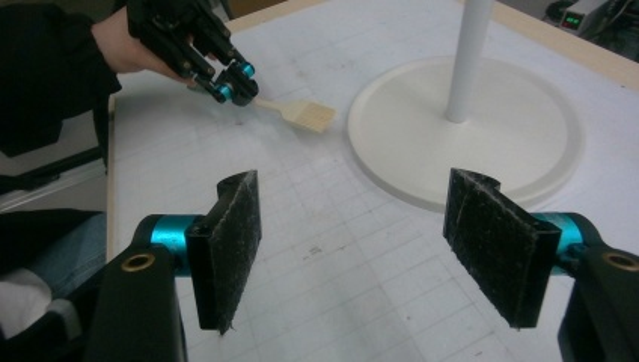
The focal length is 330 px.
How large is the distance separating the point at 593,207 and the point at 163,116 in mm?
445

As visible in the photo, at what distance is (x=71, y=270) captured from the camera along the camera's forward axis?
362mm

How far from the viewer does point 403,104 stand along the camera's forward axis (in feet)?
1.097

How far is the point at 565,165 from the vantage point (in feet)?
0.846

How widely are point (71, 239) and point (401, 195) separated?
1.293 ft

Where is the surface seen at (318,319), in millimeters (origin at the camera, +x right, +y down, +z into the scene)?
(-1, 95, 225)

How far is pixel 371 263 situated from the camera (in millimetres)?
244

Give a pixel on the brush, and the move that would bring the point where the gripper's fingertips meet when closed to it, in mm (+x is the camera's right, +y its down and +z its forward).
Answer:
(302, 113), offset (-27, -74, 223)

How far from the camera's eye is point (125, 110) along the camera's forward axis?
432mm

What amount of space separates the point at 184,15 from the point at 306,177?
190 millimetres

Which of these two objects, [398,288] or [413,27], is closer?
[398,288]

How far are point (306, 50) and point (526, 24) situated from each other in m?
0.290

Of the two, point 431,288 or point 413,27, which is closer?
point 431,288

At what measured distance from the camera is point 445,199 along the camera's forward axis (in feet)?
0.838

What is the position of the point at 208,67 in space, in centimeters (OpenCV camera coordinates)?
(-10.8, -11.0, 31.7)

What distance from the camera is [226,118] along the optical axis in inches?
15.12

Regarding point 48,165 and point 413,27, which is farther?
point 48,165

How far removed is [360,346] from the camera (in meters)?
0.210
